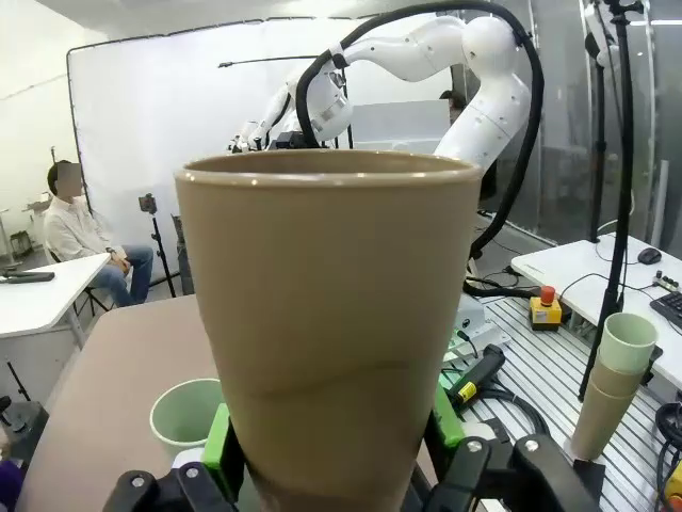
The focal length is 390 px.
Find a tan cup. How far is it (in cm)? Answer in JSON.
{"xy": [325, 319], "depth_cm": 6.9}
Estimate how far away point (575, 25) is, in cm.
181.2
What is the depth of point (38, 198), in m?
2.906
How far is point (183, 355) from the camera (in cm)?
63.6
